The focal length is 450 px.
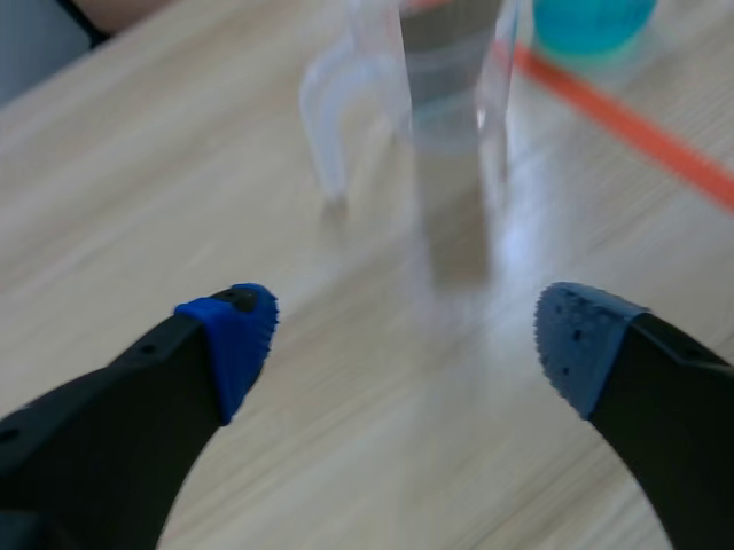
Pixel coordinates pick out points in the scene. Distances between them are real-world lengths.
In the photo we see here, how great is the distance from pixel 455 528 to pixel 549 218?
169 mm

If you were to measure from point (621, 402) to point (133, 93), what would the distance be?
460 millimetres

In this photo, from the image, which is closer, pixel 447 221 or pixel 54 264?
pixel 447 221

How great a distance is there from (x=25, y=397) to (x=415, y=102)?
0.999 ft

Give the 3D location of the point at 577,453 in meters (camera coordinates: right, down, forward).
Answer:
(0.093, 0.076, 0.201)

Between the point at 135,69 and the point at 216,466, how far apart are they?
383mm

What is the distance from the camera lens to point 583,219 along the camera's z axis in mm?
248

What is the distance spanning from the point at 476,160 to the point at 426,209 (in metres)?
0.05

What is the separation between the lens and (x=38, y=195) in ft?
1.23

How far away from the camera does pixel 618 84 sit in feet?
0.93

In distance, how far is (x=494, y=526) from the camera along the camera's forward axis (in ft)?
0.64

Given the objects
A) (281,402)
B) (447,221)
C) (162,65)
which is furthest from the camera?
(162,65)

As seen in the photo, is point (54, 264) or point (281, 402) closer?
point (281, 402)

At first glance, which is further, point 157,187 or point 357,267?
point 157,187

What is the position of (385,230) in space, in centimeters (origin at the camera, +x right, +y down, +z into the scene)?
(0.9, -3.3, 27.6)

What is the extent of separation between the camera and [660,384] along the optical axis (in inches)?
3.30

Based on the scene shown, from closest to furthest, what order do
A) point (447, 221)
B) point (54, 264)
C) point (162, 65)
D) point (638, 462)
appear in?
point (638, 462) < point (447, 221) < point (54, 264) < point (162, 65)

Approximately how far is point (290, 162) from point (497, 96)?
0.480 feet

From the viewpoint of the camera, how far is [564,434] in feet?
0.67

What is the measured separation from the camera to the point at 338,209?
0.29m

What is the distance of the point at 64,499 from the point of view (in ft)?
0.20

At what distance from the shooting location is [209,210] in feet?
1.05

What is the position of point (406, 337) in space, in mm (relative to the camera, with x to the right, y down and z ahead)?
(19, 29, 244)
